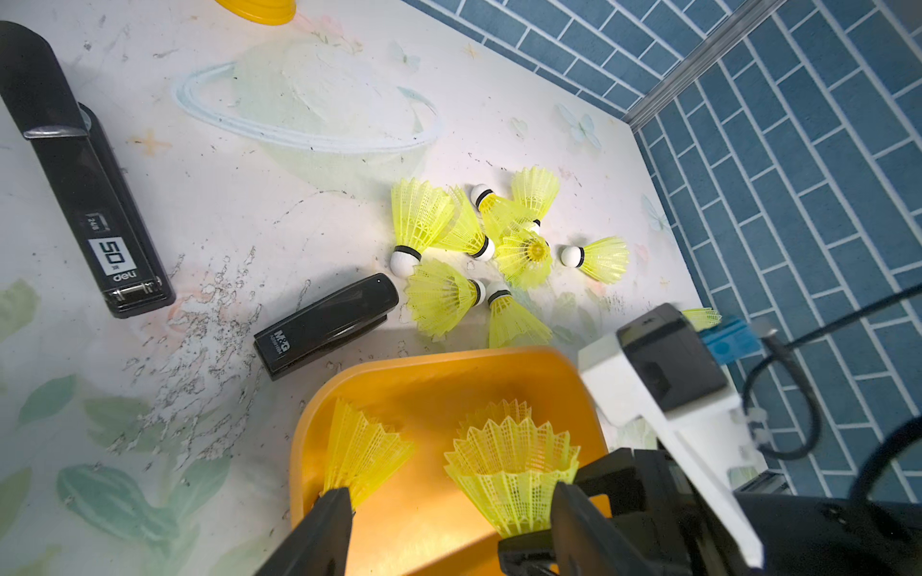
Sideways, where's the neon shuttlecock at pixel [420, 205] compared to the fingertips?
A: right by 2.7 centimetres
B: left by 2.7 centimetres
B
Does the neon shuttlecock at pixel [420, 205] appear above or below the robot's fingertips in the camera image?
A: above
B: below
A
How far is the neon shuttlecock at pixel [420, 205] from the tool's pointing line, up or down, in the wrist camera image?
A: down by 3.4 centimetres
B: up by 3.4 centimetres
B
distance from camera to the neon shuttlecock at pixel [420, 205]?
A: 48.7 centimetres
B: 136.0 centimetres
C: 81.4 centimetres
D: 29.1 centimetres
D
